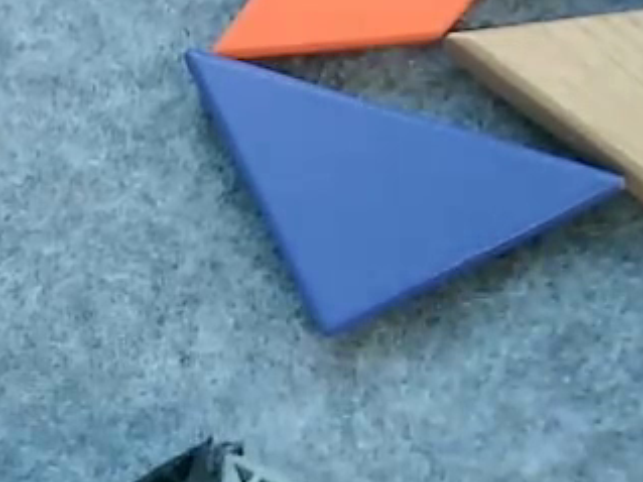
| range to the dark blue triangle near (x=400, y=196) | 13 centimetres |
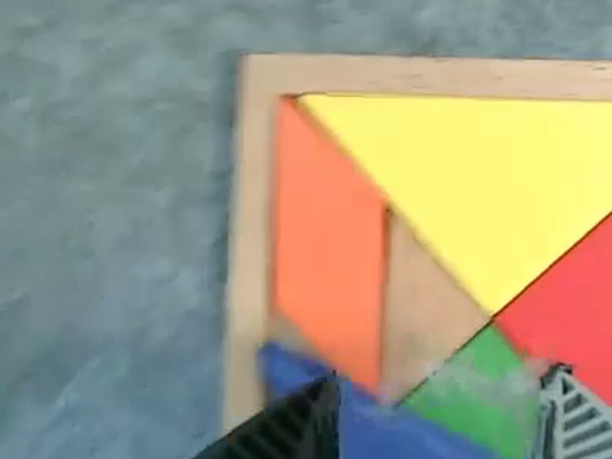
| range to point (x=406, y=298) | 16 centimetres |
